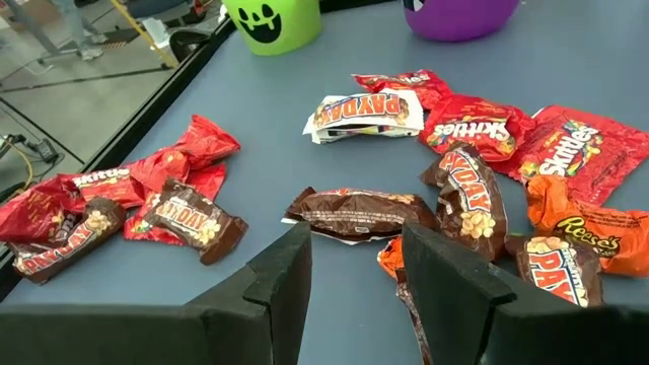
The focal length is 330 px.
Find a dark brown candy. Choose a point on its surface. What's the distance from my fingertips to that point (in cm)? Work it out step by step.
Where the fingertips would meet: pixel (357, 243), depth ≈ 11.0 cm
Dark brown candy: pixel (472, 216), depth ≈ 17.5 cm
Forward = object depth - fingertip depth = 17.5 - 11.0 = 6.5 cm
Right of the fingertips ≈ 6.7 cm
Down from the fingertips ≈ -0.3 cm
Straight-line distance = √(forward² + right² + down²) = √(6.5² + 6.7² + (-0.3)²) = 9.3 cm
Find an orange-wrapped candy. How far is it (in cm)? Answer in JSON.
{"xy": [606, 228], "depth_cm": 16.7}
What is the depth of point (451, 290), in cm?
7.2
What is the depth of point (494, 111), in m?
0.24
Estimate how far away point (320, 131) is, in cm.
27.4
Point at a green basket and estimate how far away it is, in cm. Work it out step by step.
Pixel: (278, 23)
Opposite edges: (237, 27), (320, 27)
Size in the image = 320 - 237 = 83 px
Physical size ≈ 11.1 cm
Depth = focal length · physical size / size in the image = 330 · 11.1 / 83 = 44.1 cm
